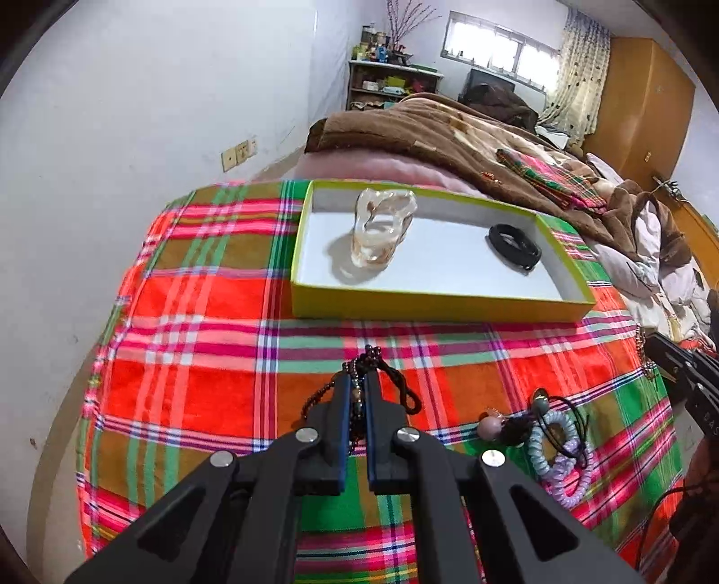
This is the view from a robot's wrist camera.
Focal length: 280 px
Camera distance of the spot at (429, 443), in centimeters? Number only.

6.9

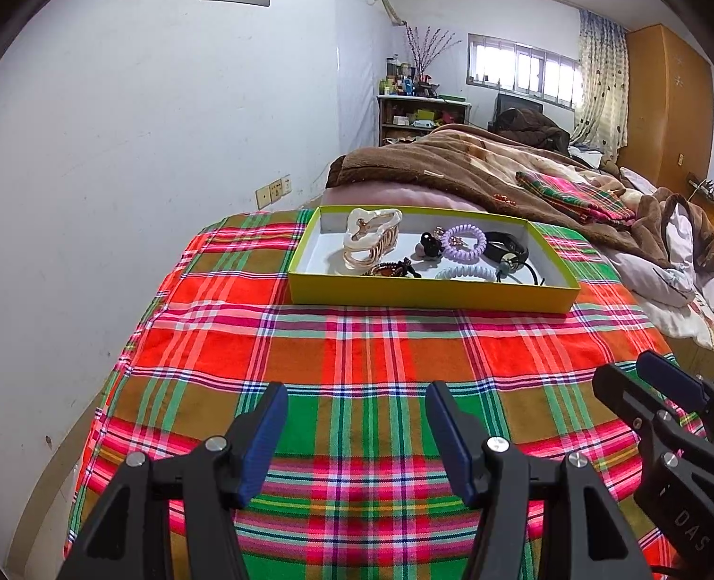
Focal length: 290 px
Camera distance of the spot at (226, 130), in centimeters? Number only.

88.8

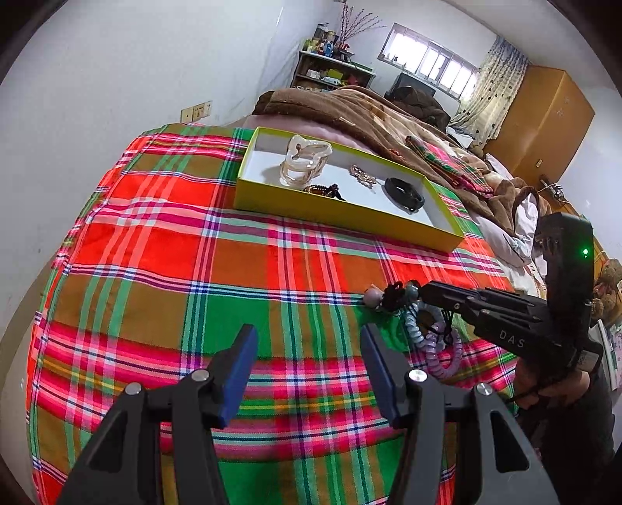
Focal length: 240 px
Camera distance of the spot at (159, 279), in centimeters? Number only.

14.6

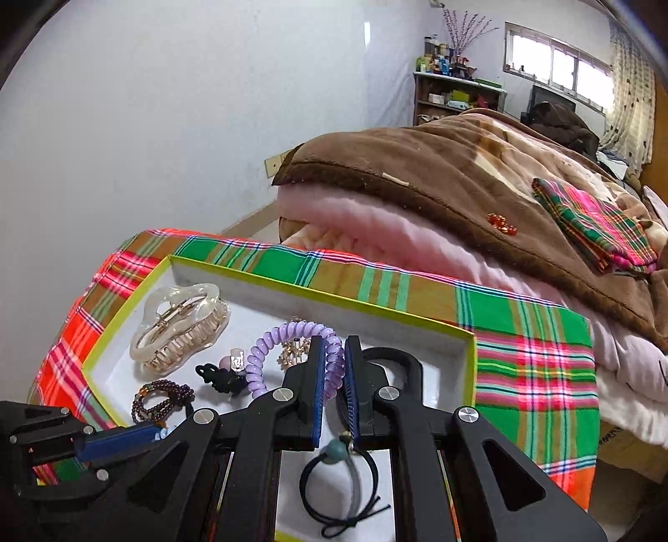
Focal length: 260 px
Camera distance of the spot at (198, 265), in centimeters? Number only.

21.2

